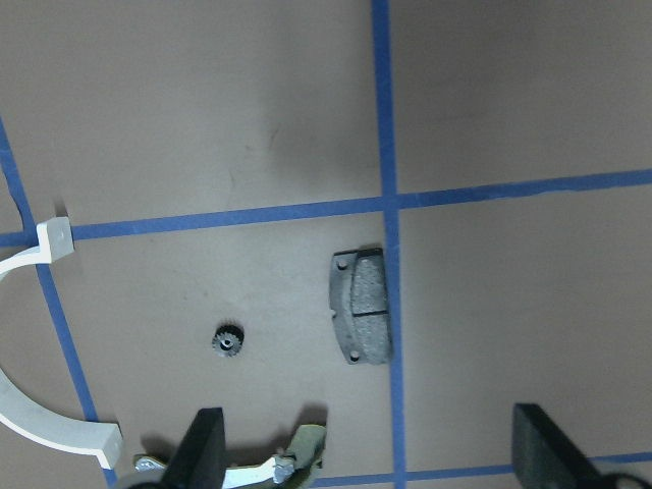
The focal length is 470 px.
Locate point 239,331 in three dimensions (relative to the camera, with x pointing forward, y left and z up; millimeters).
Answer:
(346, 65, -62)

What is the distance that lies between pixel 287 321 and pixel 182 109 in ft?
0.53

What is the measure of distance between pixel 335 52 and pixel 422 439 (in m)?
0.30

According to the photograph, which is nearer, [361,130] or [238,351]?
[361,130]

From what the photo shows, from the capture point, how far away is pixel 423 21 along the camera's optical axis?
0.27 metres

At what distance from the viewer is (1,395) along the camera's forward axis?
35.7cm

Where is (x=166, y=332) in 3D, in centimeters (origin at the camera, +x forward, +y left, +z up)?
(34.9, 12.0, -6.4)

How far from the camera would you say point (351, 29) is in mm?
275

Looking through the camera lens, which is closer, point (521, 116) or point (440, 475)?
point (521, 116)

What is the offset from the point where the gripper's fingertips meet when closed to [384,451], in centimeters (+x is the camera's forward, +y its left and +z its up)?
(22.7, -3.3, -11.1)

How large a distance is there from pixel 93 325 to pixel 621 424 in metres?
0.42

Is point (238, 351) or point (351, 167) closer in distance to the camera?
point (351, 167)

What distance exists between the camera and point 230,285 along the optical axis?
335 mm

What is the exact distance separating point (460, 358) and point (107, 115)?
295 mm

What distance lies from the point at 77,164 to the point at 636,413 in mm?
452

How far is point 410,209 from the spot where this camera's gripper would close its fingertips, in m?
0.18

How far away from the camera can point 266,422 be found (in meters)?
0.38

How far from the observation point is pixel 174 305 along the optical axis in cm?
34.0

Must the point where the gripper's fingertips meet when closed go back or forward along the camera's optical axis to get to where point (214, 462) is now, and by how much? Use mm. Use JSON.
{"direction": "back", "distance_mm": 27}

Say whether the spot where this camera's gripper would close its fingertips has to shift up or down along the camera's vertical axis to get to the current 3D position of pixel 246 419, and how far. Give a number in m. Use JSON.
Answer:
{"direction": "down", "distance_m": 0.080}

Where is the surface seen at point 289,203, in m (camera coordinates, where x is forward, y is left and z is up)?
(0.313, 0.026, 0.029)

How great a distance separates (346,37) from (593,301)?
24.9 centimetres

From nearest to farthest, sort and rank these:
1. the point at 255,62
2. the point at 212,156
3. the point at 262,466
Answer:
the point at 255,62 < the point at 212,156 < the point at 262,466

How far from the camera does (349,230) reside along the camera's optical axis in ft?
1.05

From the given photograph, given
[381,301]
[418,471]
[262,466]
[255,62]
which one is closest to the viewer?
[255,62]

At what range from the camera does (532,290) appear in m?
0.34

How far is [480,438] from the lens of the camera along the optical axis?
0.38 metres
